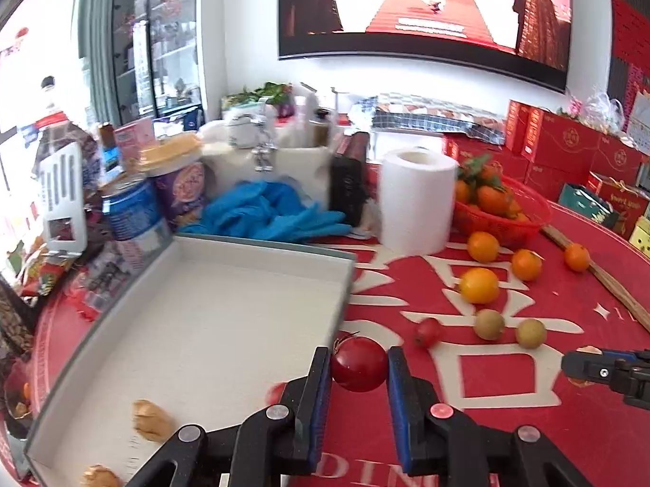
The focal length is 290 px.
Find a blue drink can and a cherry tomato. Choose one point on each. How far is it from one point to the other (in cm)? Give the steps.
Blue drink can: at (141, 231), depth ≈ 23.3 cm
Cherry tomato: at (360, 360), depth ≈ 11.0 cm
Gap in the image plane ≈ 23.4 cm
Depth gap = 23.3 − 11.0 = 12.3 cm
Straight-line distance = √(gap in the image plane² + depth gap²) = √(23.4² + 12.3²) = 26.4 cm
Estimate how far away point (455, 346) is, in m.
0.22
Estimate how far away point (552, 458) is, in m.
0.05
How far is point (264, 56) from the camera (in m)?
1.46
